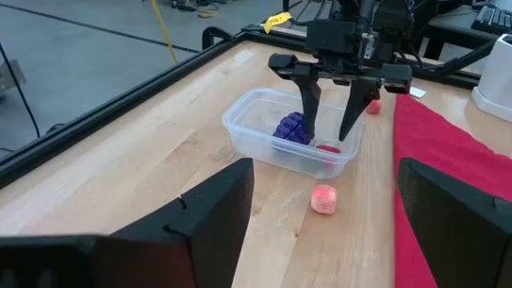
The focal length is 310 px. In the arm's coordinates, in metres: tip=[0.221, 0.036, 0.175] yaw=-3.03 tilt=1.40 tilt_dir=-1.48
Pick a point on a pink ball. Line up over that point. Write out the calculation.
Pink ball: at (323, 197)
Going straight down, the gripper lands: below the picture
Gap right in the picture ≈ 0.036 m
Gap up in the picture ≈ 0.157 m
Picture right, in the arm's axes = (cos(yaw), sin(yaw)) = (cos(-3.03), sin(-3.03)) = (-0.994, -0.111)
Picture up, in the arm's axes = (-sin(yaw), cos(yaw)) = (0.111, -0.994)
Move = gap right × picture right + gap up × picture up = 0.036 × (-0.994, -0.111) + 0.157 × (0.111, -0.994) = (-0.018, -0.160) m
New position = tip + move = (0.221, 0.036) + (-0.018, -0.160) = (0.203, -0.124) m
Length of the move = √((-0.018)² + (-0.160)²) = 0.161 m
Lined up before moving (within 0.02 m)? 0.161 ≥ 0.02, so no
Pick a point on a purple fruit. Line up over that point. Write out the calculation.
Purple fruit: at (290, 131)
Going straight down, the gripper lands: below the picture
Gap right in the picture ≈ -0.005 m
Gap up in the picture ≈ 0.252 m
Picture right, in the arm's axes = (cos(yaw), sin(yaw)) = (cos(-3.03), sin(-3.03)) = (-0.994, -0.111)
Picture up, in the arm's axes = (-sin(yaw), cos(yaw)) = (0.111, -0.994)
Move = gap right × picture right + gap up × picture up = -0.005 × (-0.994, -0.111) + 0.252 × (0.111, -0.994) = (0.033, -0.250) m
New position = tip + move = (0.221, 0.036) + (0.033, -0.250) = (0.254, -0.214) m
Length of the move = √(0.033² + (-0.250)²) = 0.252 m
Lined up before moving (within 0.02 m)? 0.252 ≥ 0.02, so no
